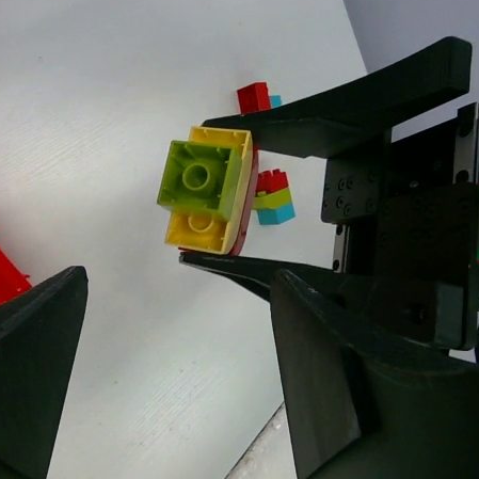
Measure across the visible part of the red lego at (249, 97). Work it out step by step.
True size ~ 3.4 cm
Endpoints: (239, 100), (268, 94)
Apparent size = sqrt((268 - 239)**2 + (100 - 94)**2) = 30 px
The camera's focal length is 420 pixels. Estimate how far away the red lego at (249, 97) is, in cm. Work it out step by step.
Depth = focal length * true size / apparent size = 420 * 3.4 / 30 = 47.6 cm
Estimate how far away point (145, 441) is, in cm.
41.7
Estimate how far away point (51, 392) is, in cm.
11.3
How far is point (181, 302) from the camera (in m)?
0.443
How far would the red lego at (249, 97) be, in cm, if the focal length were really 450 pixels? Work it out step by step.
Depth = focal length * true size / apparent size = 450 * 3.4 / 30 = 51.0 cm
